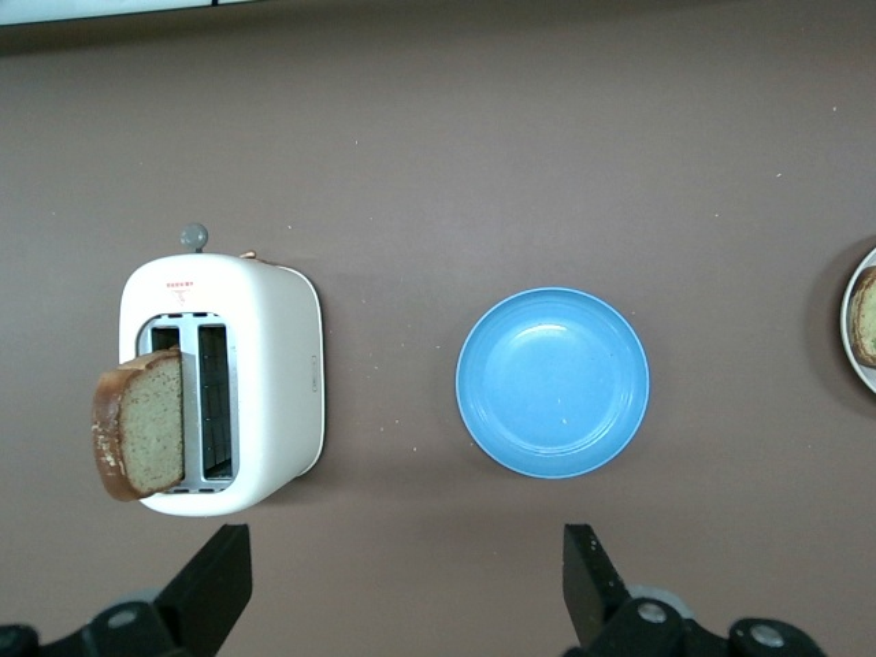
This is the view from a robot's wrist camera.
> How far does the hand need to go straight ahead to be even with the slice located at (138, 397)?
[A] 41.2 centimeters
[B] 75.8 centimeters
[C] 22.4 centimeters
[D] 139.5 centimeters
[C] 22.4 centimeters
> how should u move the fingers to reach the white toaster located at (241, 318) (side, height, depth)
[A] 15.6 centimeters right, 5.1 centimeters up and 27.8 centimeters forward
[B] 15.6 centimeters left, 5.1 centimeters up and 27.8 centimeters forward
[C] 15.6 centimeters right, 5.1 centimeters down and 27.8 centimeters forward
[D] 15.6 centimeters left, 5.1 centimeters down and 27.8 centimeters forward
[B] 15.6 centimeters left, 5.1 centimeters up and 27.8 centimeters forward
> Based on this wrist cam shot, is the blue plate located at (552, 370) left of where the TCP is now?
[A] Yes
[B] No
[B] No
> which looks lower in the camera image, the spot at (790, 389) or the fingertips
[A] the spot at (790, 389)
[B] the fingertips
[B] the fingertips
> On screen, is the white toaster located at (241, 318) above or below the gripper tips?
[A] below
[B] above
[B] above
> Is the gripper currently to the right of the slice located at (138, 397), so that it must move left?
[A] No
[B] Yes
[B] Yes
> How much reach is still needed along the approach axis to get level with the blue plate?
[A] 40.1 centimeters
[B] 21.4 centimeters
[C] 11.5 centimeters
[A] 40.1 centimeters
